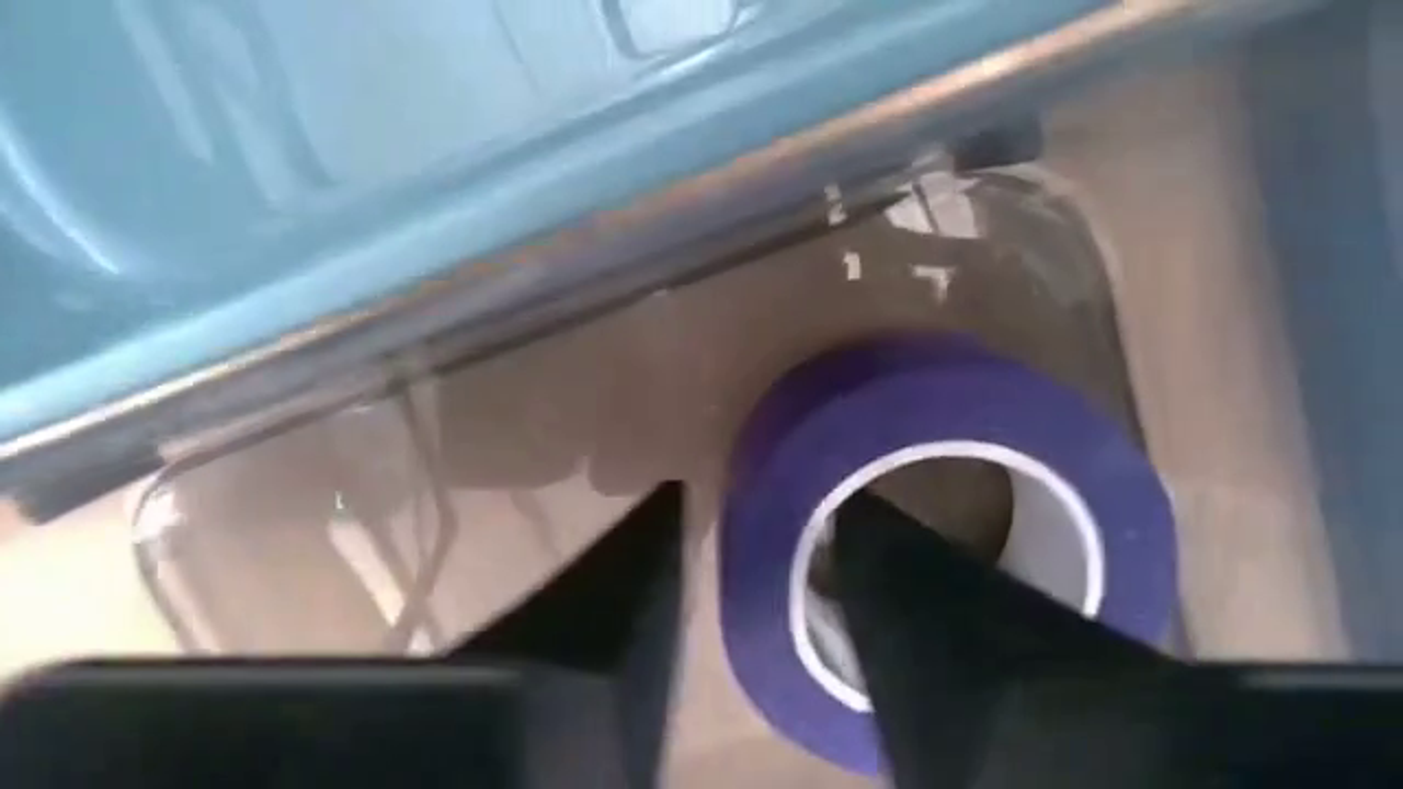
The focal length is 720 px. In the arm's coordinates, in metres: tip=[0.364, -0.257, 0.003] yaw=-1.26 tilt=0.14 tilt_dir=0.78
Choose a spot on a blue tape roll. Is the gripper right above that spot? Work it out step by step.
Blue tape roll: pixel (904, 402)
Going straight down, the gripper lands at: (769, 512)
Offset right in the image ≈ 0.017 m
Offset up in the image ≈ 0.020 m
Image right, in the arm's axes = (cos(yaw), sin(yaw)) = (cos(-1.26), sin(-1.26)) = (0.306, -0.952)
Image up, in the arm's axes = (-sin(yaw), cos(yaw)) = (0.952, 0.306)
Move = offset right * image right + offset up * image up = 0.017 * (0.306, -0.952) + 0.020 * (0.952, 0.306) = (0.024, -0.010) m
Goal = tip + move = (0.364, -0.257) + (0.024, -0.010) = (0.388, -0.267) m
Length of the move = sqrt(0.024^2 + (-0.010)^2) = 0.026 m
Lined up (within 0.02 m)? 0.026 >= 0.02, so no
